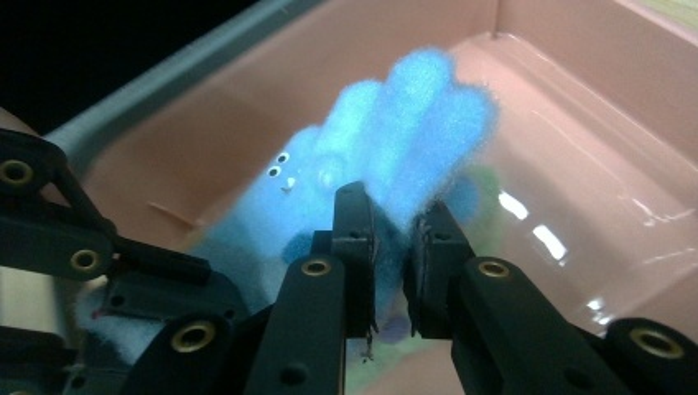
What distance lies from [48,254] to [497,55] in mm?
239

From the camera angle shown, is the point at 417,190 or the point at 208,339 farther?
the point at 417,190

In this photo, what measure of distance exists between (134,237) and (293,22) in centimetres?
13.4

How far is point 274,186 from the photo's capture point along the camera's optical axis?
113mm

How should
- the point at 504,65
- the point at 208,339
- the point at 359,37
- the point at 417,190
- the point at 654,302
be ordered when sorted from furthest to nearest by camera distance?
1. the point at 504,65
2. the point at 359,37
3. the point at 654,302
4. the point at 417,190
5. the point at 208,339

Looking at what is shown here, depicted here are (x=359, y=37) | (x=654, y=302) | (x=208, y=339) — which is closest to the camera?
(x=208, y=339)

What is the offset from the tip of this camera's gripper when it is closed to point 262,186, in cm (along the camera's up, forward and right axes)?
(1.0, 0.2, -3.6)

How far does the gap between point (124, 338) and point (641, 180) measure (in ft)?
0.716

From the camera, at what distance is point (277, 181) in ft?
0.373

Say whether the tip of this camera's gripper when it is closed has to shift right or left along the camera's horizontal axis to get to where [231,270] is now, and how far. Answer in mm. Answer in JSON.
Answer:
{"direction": "left", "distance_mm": 41}

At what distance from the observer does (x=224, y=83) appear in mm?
177

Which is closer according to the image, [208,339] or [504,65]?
[208,339]

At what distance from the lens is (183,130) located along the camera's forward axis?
0.184m

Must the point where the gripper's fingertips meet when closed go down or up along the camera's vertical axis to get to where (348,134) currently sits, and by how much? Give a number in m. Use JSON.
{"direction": "up", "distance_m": 0.025}

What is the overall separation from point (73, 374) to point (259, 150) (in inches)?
5.86

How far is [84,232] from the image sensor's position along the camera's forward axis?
8.1cm

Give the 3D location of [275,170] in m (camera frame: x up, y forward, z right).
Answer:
(0.009, 0.117, -0.024)

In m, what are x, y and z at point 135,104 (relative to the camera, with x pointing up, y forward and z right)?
(0.044, 0.167, -0.100)

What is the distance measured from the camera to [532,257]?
0.172 metres

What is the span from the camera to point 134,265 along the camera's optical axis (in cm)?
9.0

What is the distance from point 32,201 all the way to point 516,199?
189 millimetres

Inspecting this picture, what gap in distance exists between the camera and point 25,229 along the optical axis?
73 mm

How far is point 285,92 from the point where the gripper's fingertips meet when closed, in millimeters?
115

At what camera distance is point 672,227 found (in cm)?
16.2

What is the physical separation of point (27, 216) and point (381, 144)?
0.252 feet

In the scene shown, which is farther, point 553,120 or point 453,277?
point 553,120

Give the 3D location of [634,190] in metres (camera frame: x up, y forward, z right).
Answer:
(0.003, 0.172, 0.139)
